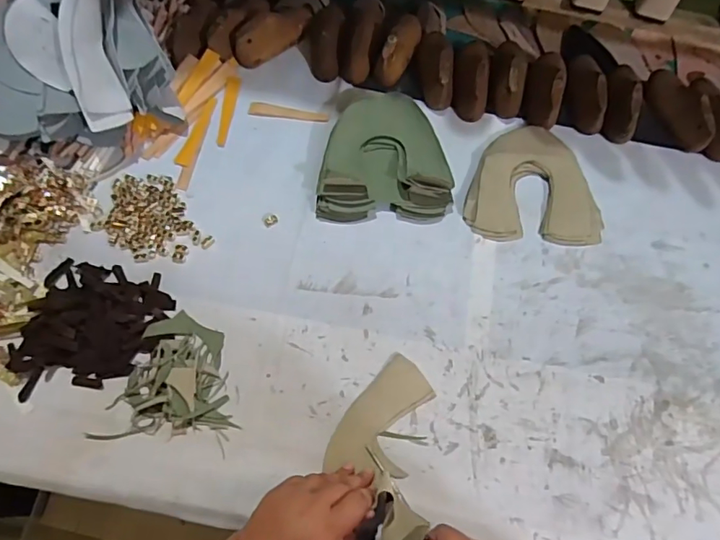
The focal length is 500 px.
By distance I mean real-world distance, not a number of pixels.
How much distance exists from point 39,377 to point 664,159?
2.776 ft

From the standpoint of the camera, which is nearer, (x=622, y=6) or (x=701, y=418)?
(x=701, y=418)

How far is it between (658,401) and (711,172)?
353 millimetres

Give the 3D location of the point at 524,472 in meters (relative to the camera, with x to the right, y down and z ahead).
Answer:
(0.175, 0.215, 0.528)

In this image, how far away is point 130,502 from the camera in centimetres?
49.8

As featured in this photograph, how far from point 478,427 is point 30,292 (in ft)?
1.766

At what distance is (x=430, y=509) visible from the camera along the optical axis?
0.510 m

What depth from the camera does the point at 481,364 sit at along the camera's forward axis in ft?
1.889

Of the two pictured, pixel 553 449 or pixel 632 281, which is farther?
pixel 632 281

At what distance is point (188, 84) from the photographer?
70.5cm

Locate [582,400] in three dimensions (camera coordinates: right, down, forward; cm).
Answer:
(25.1, 14.7, 56.2)

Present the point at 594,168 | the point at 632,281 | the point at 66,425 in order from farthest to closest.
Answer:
the point at 594,168, the point at 632,281, the point at 66,425

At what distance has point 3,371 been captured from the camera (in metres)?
0.545

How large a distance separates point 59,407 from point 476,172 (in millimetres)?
568

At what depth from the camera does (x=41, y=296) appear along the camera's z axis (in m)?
0.584

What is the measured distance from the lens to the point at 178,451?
1.699ft

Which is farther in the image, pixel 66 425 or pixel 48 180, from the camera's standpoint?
pixel 48 180

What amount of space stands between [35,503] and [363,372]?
39.52 inches

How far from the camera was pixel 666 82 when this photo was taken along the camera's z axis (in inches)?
28.14

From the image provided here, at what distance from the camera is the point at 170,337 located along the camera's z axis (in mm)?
567

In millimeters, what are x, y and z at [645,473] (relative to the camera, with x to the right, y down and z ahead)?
(306, 218, 533)

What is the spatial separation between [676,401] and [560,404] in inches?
5.28

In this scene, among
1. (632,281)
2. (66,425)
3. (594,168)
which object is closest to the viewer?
(66,425)
